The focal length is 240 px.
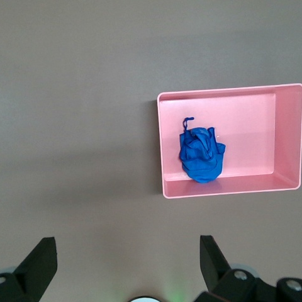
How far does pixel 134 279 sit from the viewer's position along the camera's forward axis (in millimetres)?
710

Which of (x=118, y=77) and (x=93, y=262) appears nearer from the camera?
(x=118, y=77)

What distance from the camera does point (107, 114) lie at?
622 millimetres

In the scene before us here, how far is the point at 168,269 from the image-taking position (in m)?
0.707

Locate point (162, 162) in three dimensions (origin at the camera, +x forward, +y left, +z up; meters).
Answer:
(0.577, -0.025, -0.027)

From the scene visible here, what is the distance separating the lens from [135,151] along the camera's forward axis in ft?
2.106

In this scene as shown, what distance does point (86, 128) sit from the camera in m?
0.628

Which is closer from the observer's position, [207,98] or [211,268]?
[211,268]

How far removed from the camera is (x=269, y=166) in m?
0.660

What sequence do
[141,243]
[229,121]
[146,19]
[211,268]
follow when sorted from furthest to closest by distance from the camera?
[141,243]
[229,121]
[146,19]
[211,268]

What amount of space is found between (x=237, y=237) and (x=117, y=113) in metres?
0.483

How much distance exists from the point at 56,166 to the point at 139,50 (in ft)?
1.219

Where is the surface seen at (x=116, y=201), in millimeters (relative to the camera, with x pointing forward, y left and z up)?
(665, 95, -139)

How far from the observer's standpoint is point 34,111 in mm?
616

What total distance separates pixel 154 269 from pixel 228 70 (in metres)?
0.581

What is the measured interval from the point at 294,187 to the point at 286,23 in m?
0.395

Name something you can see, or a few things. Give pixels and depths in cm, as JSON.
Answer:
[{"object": "blue wad", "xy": [201, 157], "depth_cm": 62.1}, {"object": "pink bin", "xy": [231, 189], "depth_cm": 59.4}]

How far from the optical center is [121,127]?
2.066ft
